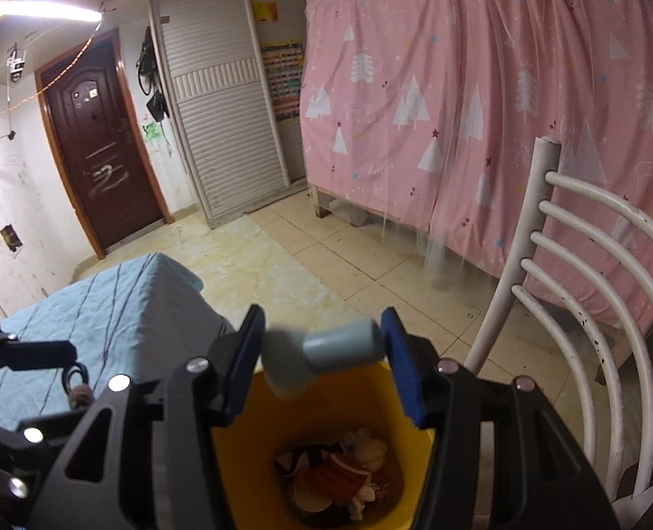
Now find how far the point at (99,282) is from the point at (314,356). Use cm. Return JSON.
Answer:
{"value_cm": 34.0}
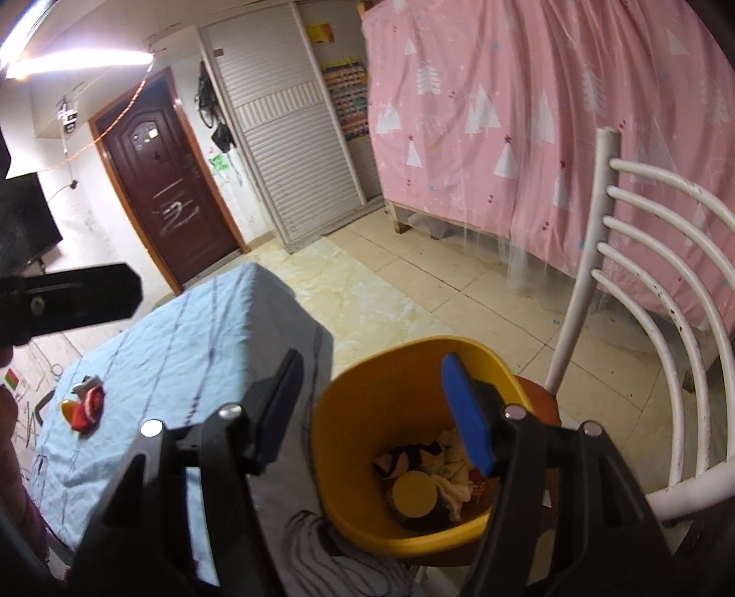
Now find how far the pale blue striped cloth at (184,330) is from the point at (175,180). Use cm. Return JSON.
Answer:
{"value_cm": 252.4}
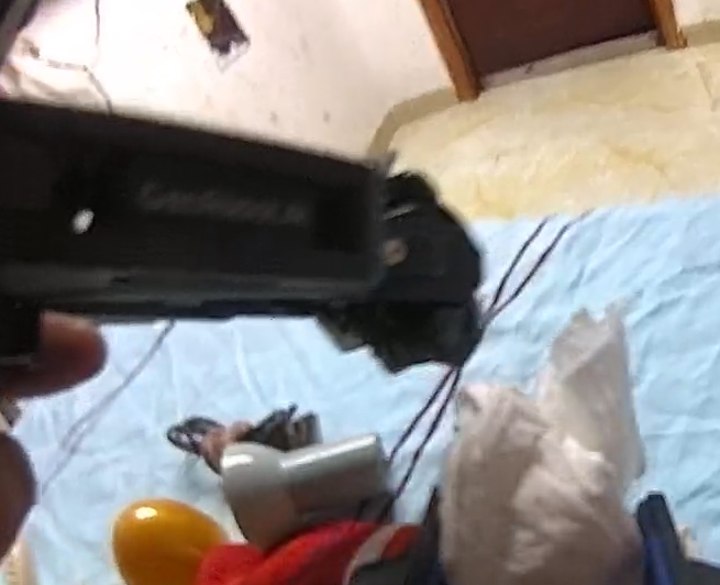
Now find how far the point at (512,8) is from the point at (645,46). Use cm. Return JSON.
Answer:
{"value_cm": 51.9}
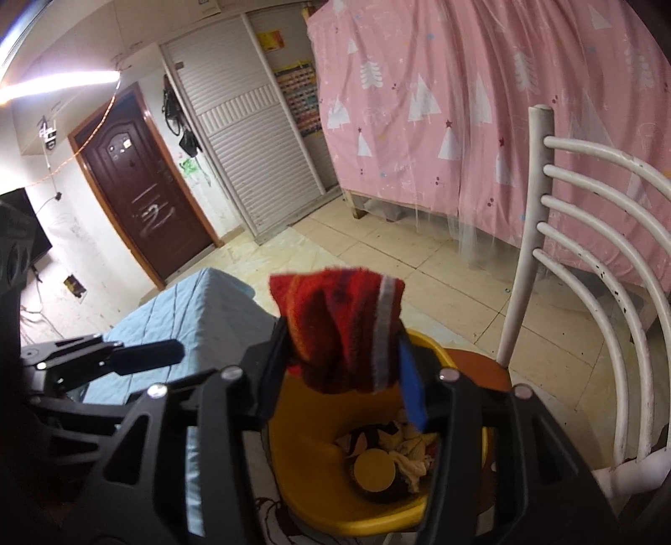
Now find how far the point at (481,254) is from the red cloth at (339,327). Use cm. Return JSON.
Answer:
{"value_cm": 114.4}
